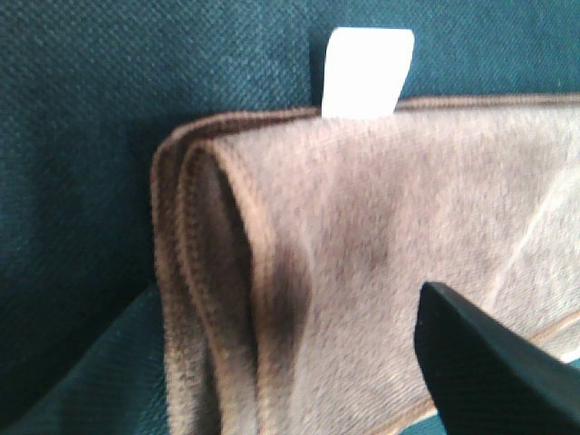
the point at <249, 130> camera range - 12.9 centimeters
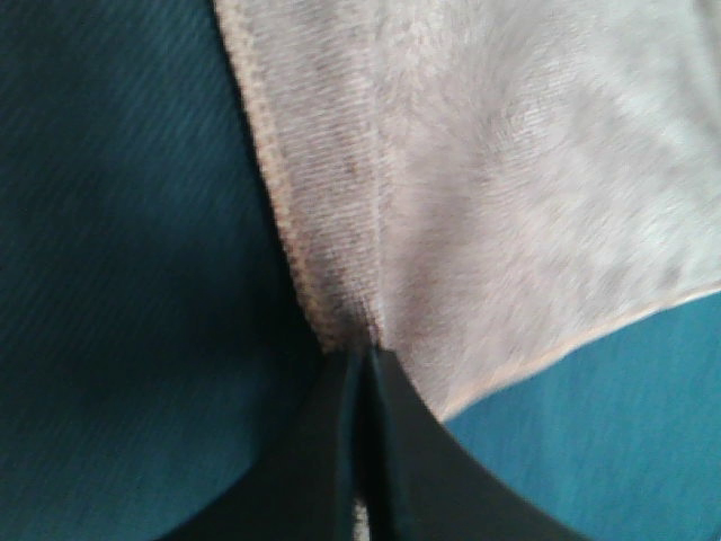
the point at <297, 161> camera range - 12.7 centimeters
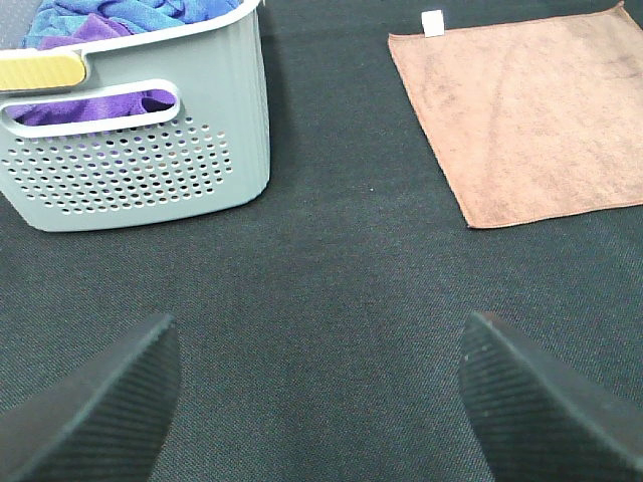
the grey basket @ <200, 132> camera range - 39.2 centimeters
